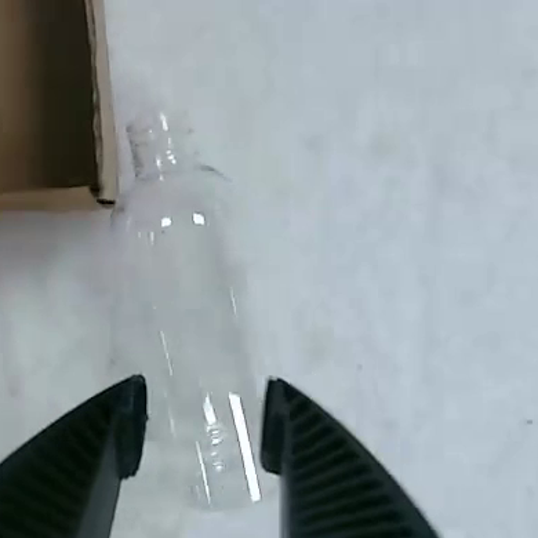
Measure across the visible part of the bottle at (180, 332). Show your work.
Actual span ~ 14.3 cm
Edges: (150, 113), (205, 506)
Span in the image = sqrt((205 - 150)**2 + (506 - 113)**2) = 397 px
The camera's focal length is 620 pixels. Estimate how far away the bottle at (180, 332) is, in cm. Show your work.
Distance = focal length * actual span / span in the image = 620 * 14.3 / 397 = 22.3 cm
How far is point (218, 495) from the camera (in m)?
0.230
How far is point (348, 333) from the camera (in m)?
0.226
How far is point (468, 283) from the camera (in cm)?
22.5
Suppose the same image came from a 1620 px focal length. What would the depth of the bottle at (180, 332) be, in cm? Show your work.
Distance = focal length * actual span / span in the image = 1620 * 14.3 / 397 = 58.4 cm
